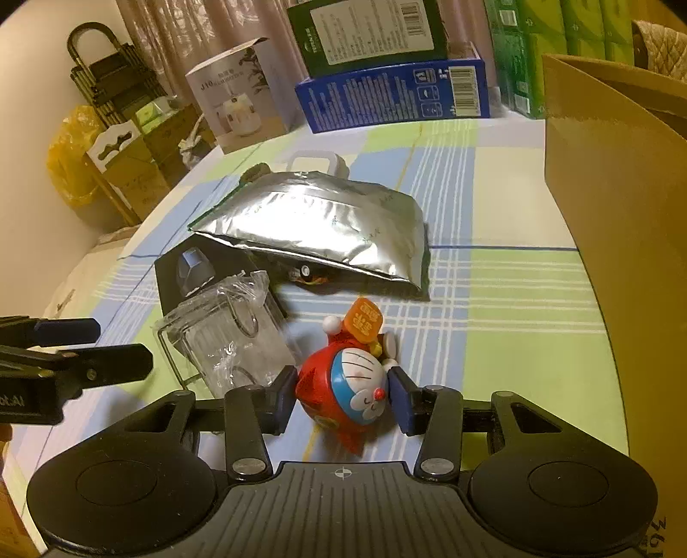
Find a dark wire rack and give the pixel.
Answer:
(107, 73)

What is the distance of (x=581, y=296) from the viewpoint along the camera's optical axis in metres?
0.17

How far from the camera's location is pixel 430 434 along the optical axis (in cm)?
6.9

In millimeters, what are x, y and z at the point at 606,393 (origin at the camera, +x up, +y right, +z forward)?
(-52, 140, 122)

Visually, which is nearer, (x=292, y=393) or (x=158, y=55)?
(x=292, y=393)

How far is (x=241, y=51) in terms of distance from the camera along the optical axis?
36.7 cm

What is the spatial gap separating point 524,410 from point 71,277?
5.617 ft

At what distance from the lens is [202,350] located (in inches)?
6.38

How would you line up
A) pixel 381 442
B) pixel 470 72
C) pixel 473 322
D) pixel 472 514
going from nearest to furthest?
pixel 472 514
pixel 381 442
pixel 473 322
pixel 470 72

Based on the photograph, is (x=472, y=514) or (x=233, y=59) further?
(x=233, y=59)

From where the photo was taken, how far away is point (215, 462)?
0.16 m

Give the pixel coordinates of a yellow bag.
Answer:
(71, 154)

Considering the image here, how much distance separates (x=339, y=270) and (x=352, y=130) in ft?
0.96

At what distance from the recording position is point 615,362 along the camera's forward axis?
0.13 m

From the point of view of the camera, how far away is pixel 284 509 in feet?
0.15

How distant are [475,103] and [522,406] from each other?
0.41 metres

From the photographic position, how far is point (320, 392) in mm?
119

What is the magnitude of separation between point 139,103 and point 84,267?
943mm

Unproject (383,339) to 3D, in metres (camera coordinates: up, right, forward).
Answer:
(-0.023, 0.022, 0.174)
